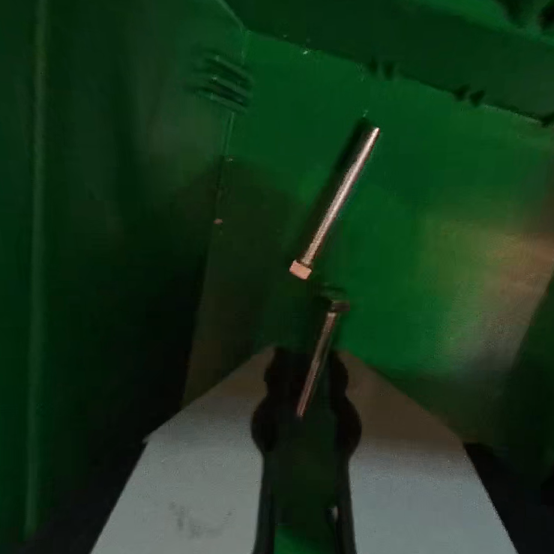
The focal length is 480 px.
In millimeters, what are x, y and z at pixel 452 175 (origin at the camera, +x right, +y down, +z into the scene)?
(49, -26, 142)

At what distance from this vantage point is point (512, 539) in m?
0.065

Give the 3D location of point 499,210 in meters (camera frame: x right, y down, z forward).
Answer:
(0.063, -0.017, 0.141)

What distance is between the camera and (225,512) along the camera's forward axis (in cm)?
7.3

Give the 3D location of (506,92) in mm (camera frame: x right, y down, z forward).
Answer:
(55, -41, 124)

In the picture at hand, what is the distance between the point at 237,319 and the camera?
0.162 m

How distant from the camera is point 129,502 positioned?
0.251 ft

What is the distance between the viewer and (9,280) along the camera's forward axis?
3.25 inches

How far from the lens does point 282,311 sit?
0.159 metres

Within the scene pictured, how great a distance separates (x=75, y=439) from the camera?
0.360 feet

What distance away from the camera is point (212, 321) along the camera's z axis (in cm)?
16.4

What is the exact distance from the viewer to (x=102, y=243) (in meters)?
0.104
